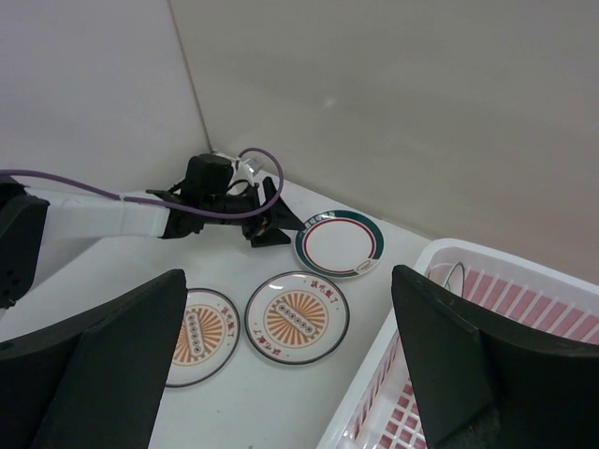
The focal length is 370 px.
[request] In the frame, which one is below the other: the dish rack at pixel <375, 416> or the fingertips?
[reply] The dish rack at pixel <375, 416>.
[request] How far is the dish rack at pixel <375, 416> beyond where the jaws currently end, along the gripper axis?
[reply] Around 4.3 cm.
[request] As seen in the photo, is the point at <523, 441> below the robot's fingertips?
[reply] Yes.
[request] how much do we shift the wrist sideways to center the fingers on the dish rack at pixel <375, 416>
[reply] 10.8 cm right.
